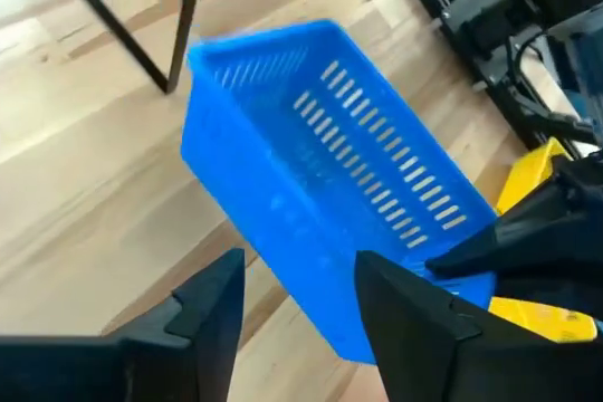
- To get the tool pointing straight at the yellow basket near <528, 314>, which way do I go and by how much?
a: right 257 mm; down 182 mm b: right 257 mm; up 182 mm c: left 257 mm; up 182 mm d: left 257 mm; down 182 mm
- a
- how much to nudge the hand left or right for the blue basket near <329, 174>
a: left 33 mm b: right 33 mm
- b
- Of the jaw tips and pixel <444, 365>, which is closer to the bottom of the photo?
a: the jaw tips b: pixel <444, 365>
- b
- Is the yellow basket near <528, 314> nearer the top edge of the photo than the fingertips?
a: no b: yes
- a
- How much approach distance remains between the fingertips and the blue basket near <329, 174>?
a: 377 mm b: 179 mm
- b
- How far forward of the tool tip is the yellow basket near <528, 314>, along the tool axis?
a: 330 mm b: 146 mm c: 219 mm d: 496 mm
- c
